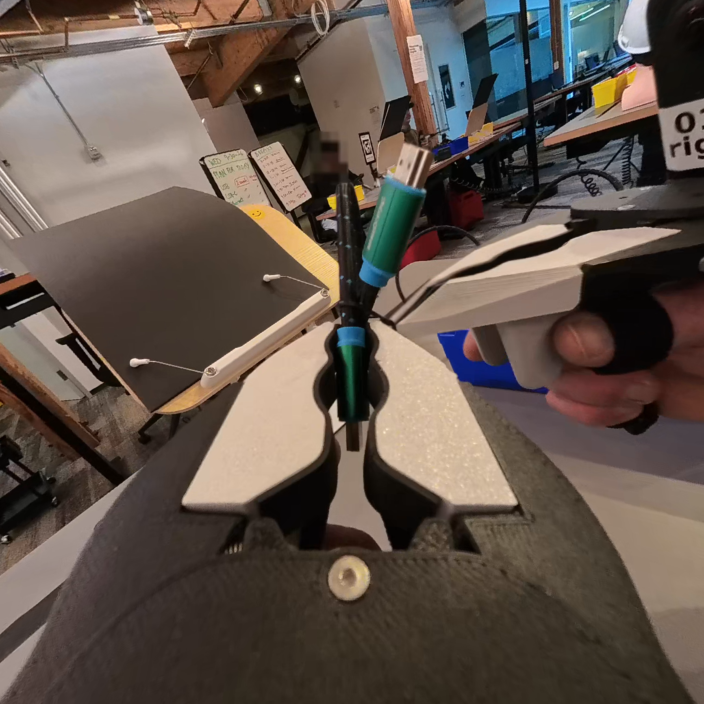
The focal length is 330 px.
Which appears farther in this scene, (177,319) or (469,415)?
(177,319)

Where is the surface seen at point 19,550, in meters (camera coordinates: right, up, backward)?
(-1.688, -1.010, -1.664)

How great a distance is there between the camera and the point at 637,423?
183mm

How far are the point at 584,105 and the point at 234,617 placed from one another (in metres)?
5.553

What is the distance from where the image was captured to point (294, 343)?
4.33 inches

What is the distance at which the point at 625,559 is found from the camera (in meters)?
0.249

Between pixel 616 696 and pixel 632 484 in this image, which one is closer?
pixel 616 696

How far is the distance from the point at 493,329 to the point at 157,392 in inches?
14.42

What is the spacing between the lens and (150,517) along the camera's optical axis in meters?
0.061

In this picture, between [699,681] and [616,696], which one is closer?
[616,696]

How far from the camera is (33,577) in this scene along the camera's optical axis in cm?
46.9

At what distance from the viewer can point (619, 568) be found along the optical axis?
54mm

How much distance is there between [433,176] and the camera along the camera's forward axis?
8.972 ft

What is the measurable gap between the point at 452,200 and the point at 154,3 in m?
3.422

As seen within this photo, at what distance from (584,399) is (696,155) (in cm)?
12.0

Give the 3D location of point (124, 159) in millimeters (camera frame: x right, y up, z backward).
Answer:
(-2595, 2198, -3721)

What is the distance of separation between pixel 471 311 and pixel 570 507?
73 mm

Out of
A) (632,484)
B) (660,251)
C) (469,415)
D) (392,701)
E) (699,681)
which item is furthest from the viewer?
(632,484)

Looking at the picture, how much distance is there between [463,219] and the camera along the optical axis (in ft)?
11.274

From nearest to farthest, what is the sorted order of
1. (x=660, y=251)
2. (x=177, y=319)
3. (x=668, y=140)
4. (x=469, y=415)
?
(x=469, y=415)
(x=660, y=251)
(x=668, y=140)
(x=177, y=319)

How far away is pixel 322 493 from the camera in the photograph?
0.073 m

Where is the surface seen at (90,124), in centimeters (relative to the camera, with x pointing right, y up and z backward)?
(-281.1, 244.1, -350.3)

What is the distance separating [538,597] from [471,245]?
128.71 inches
